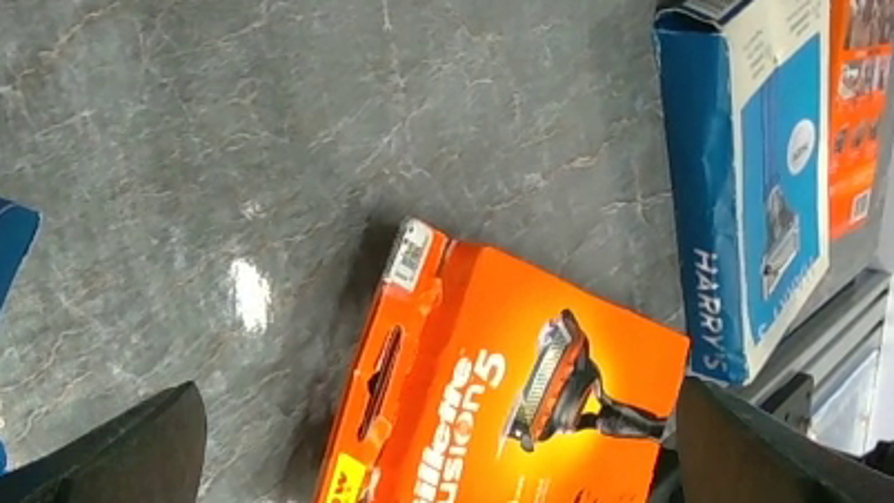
Q1. I want to know the distance between the gripper fingertips and the orange box near 508,403.
Options: 15.4 centimetres | 26.0 centimetres
A1. 15.4 centimetres

